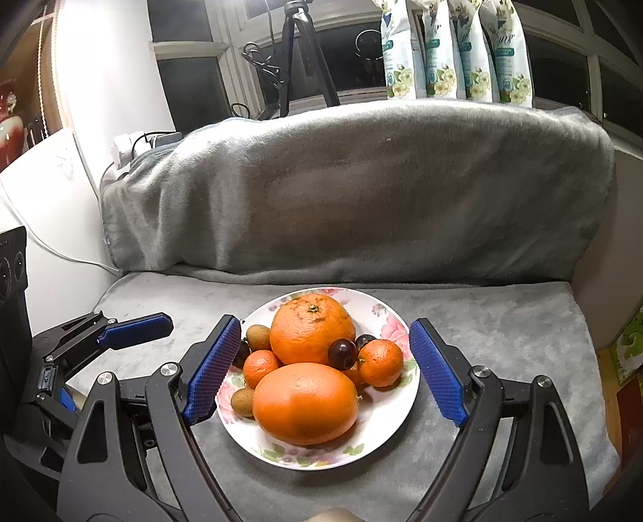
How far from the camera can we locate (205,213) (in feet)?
0.999

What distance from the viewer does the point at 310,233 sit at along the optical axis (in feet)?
0.896

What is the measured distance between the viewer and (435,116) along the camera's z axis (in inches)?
6.64

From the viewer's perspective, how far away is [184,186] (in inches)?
10.76

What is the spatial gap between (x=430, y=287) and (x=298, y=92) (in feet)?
3.317

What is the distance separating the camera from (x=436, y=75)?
0.272m

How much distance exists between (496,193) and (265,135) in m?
0.228

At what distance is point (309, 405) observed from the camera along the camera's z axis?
0.132 m

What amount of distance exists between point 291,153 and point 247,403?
0.729 feet

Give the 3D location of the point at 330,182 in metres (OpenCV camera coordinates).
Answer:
(0.007, -0.067, 0.229)

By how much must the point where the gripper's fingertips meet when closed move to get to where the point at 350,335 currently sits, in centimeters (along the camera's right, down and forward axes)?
(2.2, 3.2, 7.1)

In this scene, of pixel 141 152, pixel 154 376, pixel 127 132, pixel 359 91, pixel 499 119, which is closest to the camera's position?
pixel 154 376

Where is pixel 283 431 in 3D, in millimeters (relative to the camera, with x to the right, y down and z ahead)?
(-26, 116, 129)

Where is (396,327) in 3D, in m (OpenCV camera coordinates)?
(0.064, 0.065, 0.204)

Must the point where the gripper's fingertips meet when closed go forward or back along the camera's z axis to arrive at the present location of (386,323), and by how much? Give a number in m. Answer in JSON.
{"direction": "forward", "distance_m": 0.084}

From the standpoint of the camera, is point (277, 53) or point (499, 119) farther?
point (277, 53)

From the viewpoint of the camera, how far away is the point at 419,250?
251 mm

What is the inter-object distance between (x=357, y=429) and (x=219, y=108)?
1.104 m

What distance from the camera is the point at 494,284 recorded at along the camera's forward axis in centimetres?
24.1

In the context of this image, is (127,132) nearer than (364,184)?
No

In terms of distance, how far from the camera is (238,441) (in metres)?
0.141

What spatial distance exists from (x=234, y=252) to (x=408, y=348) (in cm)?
25.0

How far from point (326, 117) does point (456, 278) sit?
8.69 inches

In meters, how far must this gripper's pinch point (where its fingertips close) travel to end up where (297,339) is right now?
0.066

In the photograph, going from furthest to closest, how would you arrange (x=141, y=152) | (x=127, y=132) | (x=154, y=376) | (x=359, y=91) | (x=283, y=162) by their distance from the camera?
(x=359, y=91) > (x=127, y=132) > (x=141, y=152) > (x=283, y=162) > (x=154, y=376)

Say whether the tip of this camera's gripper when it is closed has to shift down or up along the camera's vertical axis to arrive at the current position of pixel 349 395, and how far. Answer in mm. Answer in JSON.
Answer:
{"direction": "down", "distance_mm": 57}

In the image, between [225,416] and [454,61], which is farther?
[454,61]
